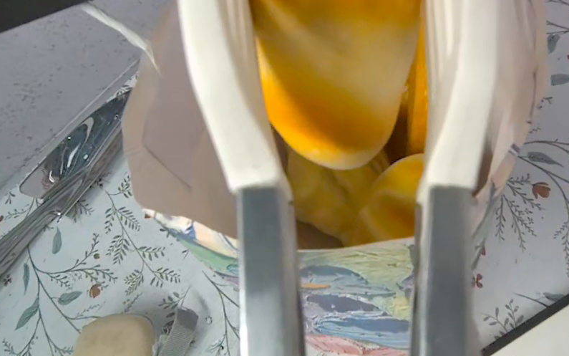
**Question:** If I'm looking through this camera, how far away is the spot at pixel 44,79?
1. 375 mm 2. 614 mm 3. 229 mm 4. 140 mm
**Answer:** 2

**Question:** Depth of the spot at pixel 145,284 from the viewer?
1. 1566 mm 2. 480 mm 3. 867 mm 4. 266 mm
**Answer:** 2

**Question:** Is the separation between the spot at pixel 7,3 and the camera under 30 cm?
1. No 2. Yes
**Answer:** 2

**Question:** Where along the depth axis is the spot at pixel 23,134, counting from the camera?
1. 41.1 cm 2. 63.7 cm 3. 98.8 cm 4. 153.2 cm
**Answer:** 2

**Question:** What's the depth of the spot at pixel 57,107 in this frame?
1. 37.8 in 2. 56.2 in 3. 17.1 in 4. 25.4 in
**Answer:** 4

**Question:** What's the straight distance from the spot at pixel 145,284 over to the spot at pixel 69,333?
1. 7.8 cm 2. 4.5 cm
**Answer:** 1

